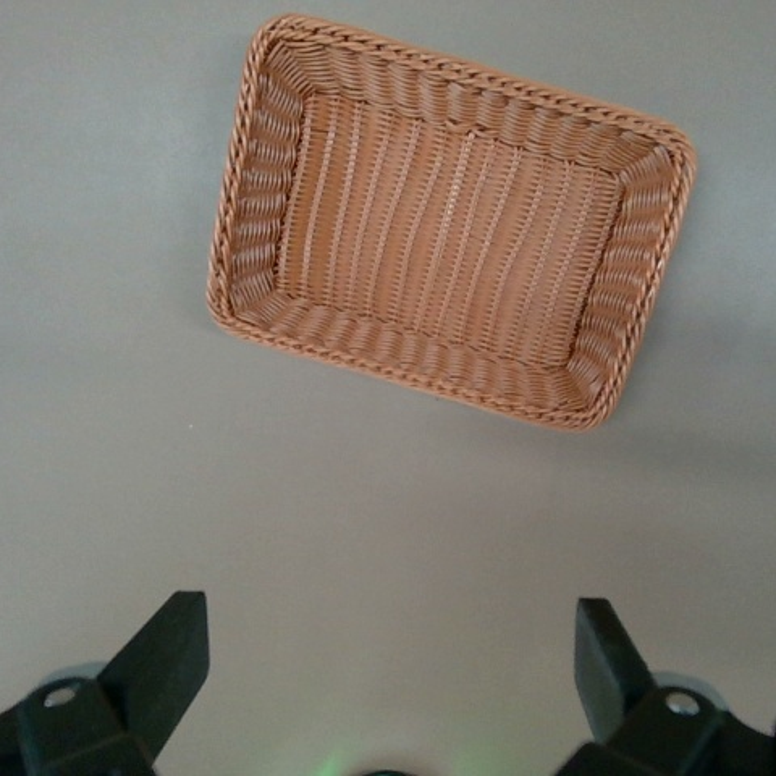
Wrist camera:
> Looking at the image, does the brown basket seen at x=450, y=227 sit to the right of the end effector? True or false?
True.
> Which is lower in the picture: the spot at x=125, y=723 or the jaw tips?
The spot at x=125, y=723.
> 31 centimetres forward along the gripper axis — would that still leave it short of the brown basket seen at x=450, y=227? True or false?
True.
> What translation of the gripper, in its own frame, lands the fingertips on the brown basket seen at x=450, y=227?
Right: 2.5 centimetres; up: 17.2 centimetres; forward: 38.8 centimetres.
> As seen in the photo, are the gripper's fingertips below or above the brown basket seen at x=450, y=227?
Below.
